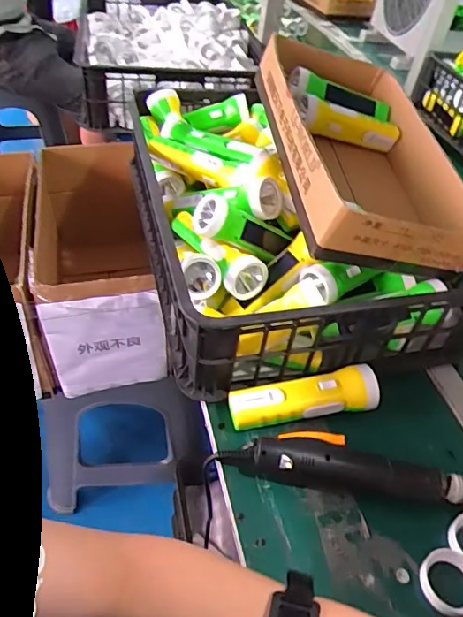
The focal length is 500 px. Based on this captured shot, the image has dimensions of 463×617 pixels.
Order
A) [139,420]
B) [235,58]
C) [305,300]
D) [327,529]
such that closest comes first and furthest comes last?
[327,529] → [305,300] → [235,58] → [139,420]

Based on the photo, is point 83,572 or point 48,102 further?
point 48,102

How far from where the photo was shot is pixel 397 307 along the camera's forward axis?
0.574 m

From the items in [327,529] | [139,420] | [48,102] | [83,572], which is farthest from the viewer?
[48,102]

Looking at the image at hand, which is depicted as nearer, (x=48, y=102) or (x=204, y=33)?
(x=204, y=33)

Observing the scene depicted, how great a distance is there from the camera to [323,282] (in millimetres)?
608

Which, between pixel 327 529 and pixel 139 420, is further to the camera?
pixel 139 420

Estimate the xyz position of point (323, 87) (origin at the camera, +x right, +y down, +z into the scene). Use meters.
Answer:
(0.145, -0.348, 0.780)

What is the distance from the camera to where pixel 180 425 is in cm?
102.6

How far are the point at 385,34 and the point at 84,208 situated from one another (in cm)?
119.8

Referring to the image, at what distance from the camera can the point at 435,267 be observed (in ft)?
1.974

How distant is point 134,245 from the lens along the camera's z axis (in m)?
1.130

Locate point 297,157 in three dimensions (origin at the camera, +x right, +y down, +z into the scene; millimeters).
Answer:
(81, -185, 611)

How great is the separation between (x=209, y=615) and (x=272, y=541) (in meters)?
0.124

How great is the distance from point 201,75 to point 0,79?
3.324 feet

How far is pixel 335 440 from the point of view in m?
0.519

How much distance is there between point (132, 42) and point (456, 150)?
81.1cm

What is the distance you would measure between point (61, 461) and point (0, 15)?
1334 millimetres

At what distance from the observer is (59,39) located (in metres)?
1.703

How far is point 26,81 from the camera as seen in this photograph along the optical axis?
5.226ft

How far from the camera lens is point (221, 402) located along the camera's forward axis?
1.912ft

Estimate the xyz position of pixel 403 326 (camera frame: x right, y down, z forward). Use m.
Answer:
(0.210, 0.022, 0.608)

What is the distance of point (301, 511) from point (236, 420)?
0.113 m
